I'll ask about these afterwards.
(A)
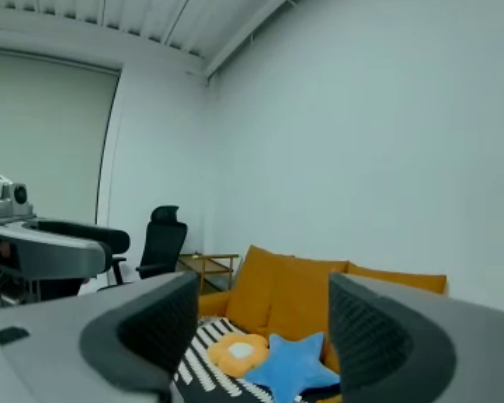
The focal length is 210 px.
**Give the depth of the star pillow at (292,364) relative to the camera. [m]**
About 0.70 m

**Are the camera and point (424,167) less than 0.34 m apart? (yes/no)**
No

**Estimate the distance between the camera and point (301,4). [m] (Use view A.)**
About 1.21 m

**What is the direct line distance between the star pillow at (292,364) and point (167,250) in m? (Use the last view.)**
About 1.31 m

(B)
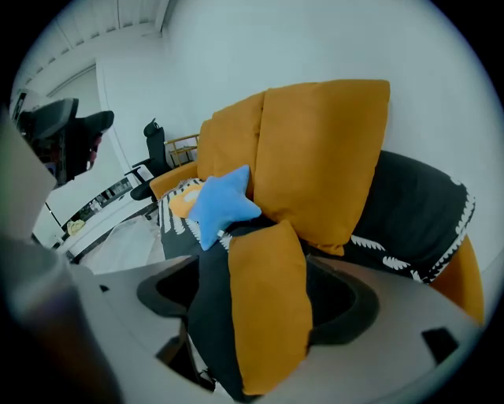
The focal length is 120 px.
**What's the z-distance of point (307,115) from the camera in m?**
About 0.24 m

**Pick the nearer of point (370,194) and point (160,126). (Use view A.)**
Point (370,194)

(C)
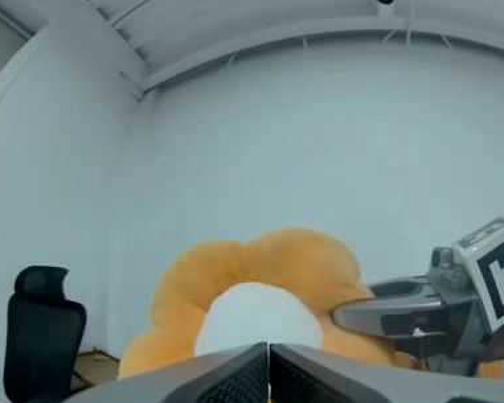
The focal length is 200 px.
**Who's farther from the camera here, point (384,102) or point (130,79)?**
Point (130,79)

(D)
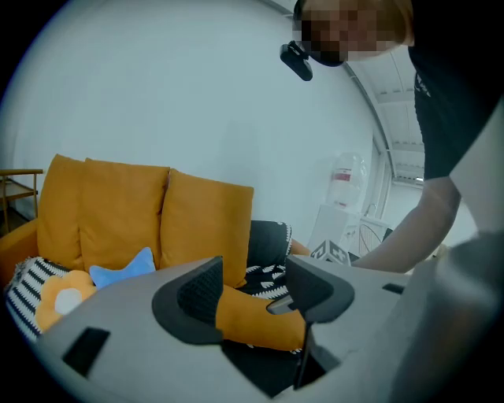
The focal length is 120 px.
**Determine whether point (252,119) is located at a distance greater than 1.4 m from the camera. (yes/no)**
No

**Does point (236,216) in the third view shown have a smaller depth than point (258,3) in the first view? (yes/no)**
Yes

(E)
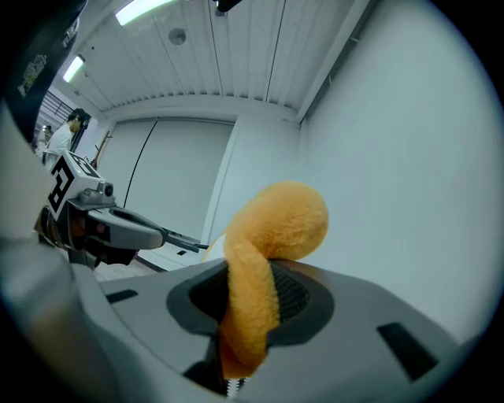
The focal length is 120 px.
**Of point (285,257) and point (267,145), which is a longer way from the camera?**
Point (267,145)

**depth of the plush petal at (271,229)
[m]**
About 0.09 m

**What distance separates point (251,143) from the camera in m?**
About 1.55 m

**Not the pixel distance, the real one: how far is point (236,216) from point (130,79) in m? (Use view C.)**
About 1.58 m

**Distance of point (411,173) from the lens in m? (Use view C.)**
About 0.72 m

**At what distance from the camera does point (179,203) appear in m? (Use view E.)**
About 1.59 m

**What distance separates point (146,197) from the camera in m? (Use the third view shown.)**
About 1.18 m

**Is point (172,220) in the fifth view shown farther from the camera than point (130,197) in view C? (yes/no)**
Yes

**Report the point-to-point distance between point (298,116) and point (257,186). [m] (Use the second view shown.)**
About 0.26 m

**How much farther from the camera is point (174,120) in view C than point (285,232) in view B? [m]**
1.16 m

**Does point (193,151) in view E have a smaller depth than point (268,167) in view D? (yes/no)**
No

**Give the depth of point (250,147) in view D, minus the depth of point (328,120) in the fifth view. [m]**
-0.32 m

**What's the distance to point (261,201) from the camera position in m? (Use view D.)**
About 0.69 m

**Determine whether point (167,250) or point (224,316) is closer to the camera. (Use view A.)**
Point (224,316)

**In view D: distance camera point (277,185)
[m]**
About 0.72 m

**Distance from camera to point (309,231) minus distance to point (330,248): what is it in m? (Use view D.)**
About 0.78 m

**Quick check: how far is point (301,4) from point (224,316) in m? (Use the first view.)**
About 2.33 m

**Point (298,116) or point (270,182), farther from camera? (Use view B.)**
Point (270,182)

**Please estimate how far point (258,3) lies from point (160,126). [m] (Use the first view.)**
About 1.49 m

